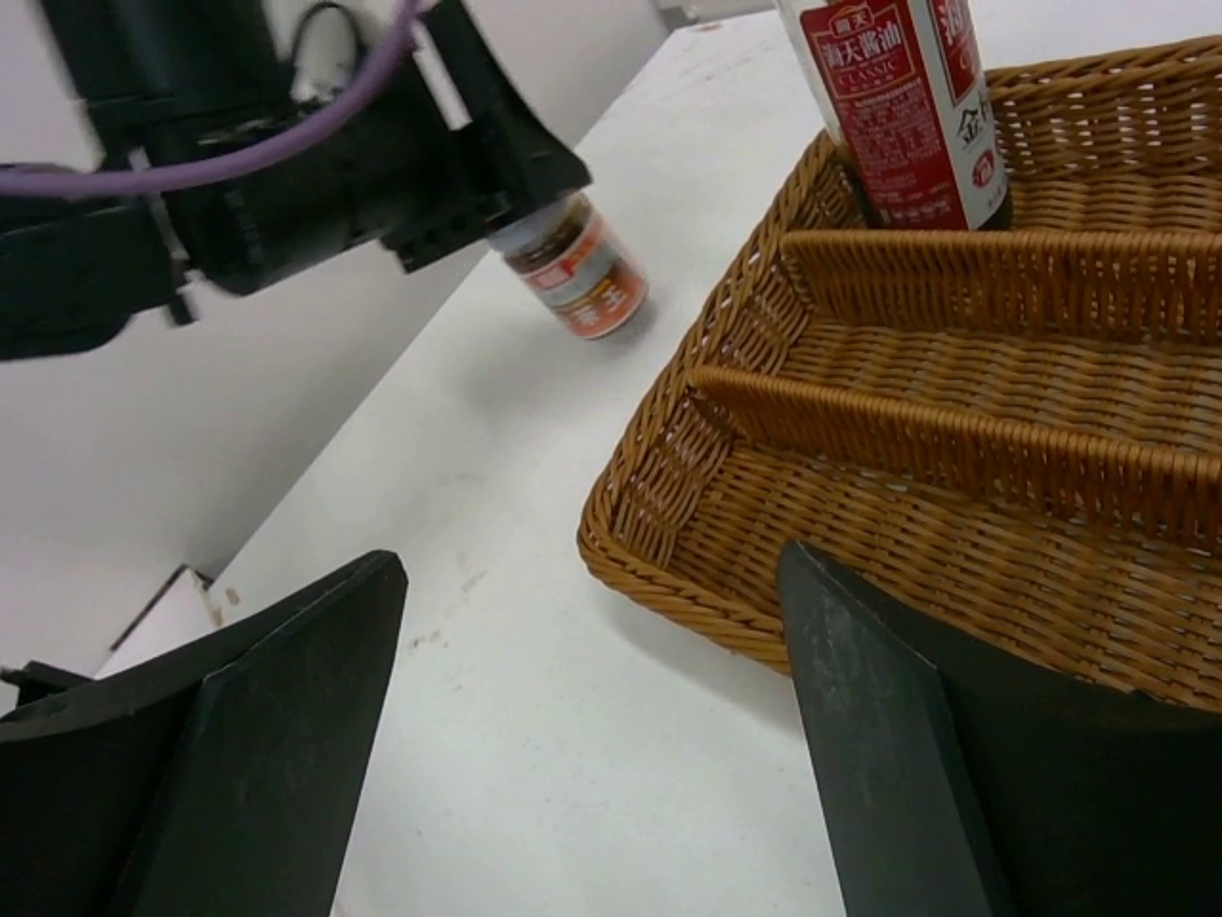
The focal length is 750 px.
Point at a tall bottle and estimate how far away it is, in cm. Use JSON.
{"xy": [892, 67], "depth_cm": 27.7}
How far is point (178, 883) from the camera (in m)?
0.073
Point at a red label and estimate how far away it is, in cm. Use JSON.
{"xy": [863, 42], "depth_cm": 27.1}
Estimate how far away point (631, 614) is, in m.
0.371
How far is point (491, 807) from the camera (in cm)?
35.3
